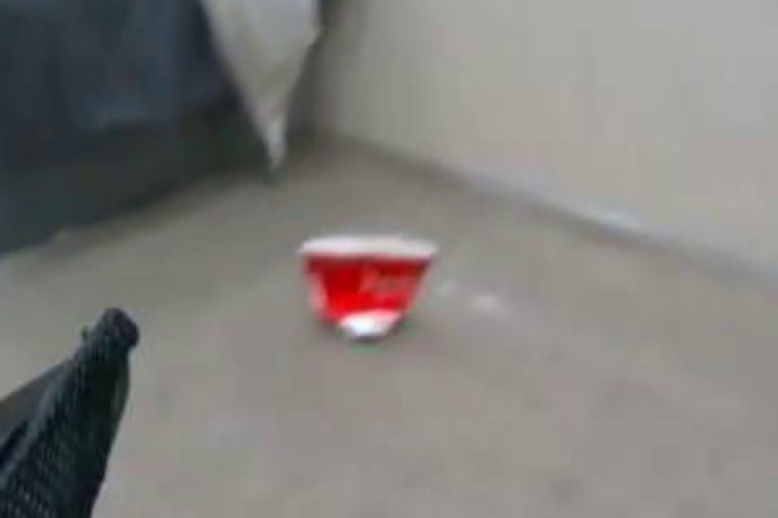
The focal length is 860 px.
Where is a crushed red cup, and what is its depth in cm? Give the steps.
Pixel: (362, 275)
Edges: (310, 286), (419, 290)
Size in the image = √((419 − 310)² + (290 − 286)²) = 109 px
Physical size ≈ 12.7 cm
Distance = focal length × physical size / size in the image = 860 × 12.7 / 109 = 100.2 cm
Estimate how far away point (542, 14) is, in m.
1.403
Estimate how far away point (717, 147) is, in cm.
134.8
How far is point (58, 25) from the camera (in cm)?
98.8
